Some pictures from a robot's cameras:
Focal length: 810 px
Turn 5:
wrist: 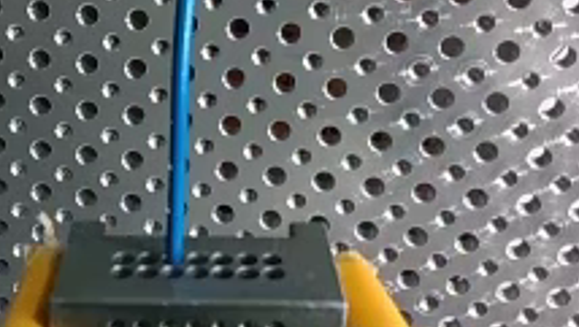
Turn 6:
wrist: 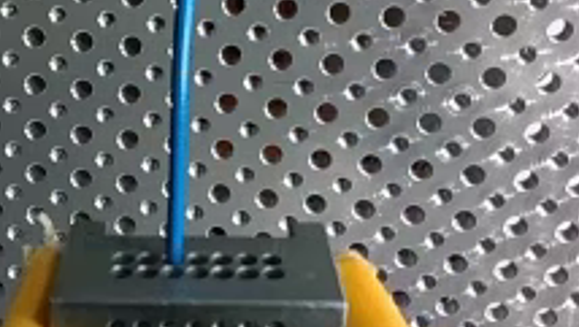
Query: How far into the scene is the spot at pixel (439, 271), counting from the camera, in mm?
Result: 354 mm
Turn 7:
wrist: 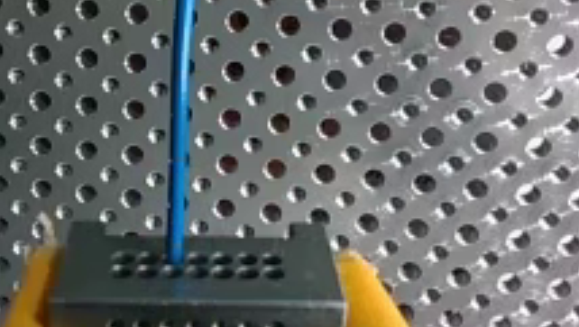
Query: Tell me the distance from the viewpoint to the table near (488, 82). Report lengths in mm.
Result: 325 mm
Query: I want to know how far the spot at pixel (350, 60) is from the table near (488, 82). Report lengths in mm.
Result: 53 mm
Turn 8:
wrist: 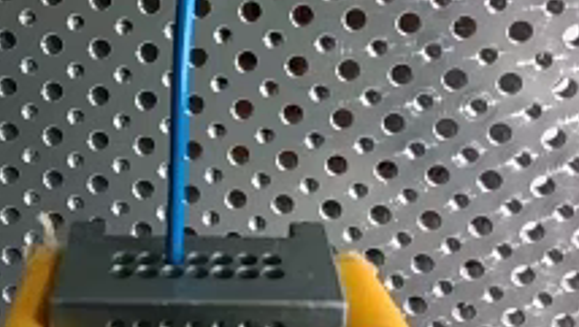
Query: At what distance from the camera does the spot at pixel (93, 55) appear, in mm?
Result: 324 mm
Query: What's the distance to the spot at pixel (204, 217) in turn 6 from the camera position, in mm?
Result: 347 mm
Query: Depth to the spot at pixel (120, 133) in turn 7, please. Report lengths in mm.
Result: 334 mm
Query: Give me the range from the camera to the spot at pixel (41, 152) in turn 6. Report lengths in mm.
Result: 337 mm
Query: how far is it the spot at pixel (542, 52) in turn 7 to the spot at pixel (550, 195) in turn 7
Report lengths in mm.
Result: 59 mm
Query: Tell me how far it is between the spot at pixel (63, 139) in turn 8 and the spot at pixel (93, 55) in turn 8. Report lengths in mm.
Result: 40 mm
